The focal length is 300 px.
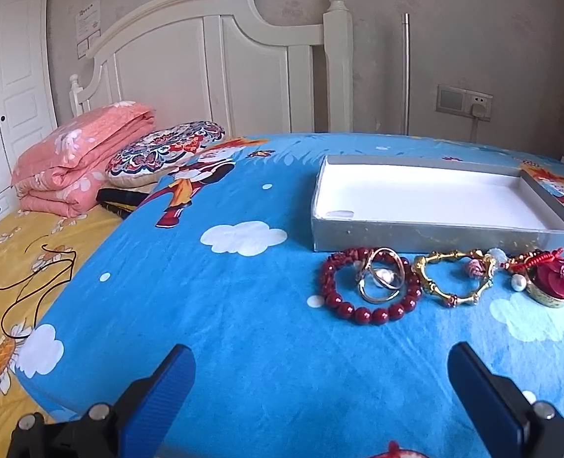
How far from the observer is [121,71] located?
3.709 ft

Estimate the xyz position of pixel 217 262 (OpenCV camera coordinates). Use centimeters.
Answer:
(-5.7, 2.9, 26.6)

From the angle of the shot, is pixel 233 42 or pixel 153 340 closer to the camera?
pixel 153 340

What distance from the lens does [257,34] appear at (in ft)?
2.772

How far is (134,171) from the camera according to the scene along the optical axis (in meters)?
0.703

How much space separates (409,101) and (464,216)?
0.598 m

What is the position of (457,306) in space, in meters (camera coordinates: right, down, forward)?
(0.125, 0.054, 0.187)

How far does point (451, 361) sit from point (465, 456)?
0.067 m

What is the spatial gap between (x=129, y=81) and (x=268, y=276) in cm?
133.8

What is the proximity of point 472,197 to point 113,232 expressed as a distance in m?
0.449

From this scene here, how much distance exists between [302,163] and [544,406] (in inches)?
17.19

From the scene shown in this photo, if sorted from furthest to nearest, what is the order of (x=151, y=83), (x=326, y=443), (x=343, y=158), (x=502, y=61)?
(x=151, y=83) → (x=502, y=61) → (x=343, y=158) → (x=326, y=443)

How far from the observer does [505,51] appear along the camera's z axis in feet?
1.944

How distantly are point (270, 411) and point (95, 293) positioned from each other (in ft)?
0.675

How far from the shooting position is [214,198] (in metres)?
0.387

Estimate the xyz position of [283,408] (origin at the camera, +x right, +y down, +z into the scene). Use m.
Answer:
(-0.002, 0.096, 0.145)

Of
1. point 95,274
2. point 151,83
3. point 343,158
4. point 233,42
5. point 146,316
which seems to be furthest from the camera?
point 151,83

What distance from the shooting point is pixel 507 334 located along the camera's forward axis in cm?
15.6

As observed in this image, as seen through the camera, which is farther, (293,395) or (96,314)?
(96,314)

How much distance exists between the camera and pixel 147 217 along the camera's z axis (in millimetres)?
368

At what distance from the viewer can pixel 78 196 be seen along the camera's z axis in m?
0.863

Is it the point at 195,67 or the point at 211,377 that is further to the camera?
the point at 195,67

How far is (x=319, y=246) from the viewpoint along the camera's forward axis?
25.7 centimetres
